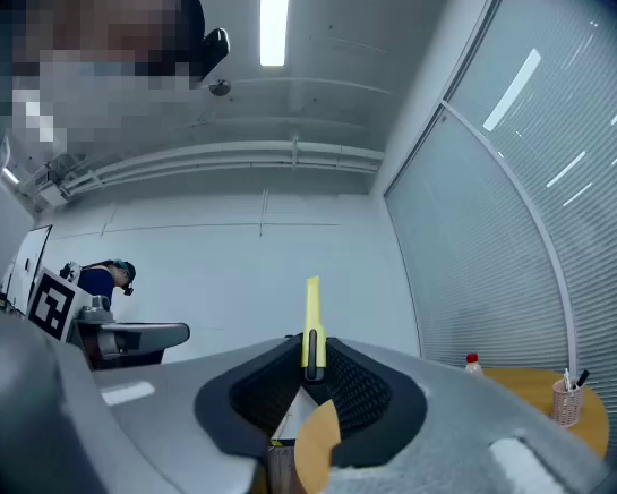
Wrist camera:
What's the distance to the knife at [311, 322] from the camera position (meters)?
0.12 m, roughly.
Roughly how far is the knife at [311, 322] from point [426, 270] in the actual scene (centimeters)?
I'd say 133 cm.
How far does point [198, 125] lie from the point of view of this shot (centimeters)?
It's 157 cm away.
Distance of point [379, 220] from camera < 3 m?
Yep
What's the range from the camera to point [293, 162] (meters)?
1.66 m from the camera.
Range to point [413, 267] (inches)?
About 49 in from the camera.
